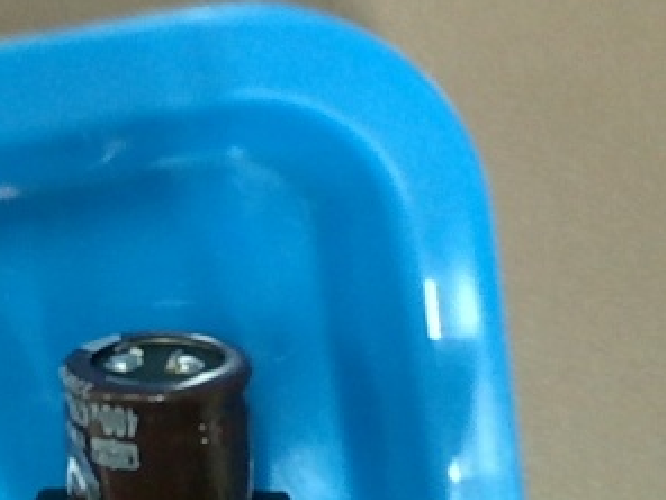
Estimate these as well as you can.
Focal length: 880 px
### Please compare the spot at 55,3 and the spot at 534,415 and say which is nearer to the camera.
the spot at 55,3

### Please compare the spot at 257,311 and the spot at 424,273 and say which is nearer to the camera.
the spot at 424,273

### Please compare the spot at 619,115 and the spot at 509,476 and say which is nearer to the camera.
the spot at 509,476

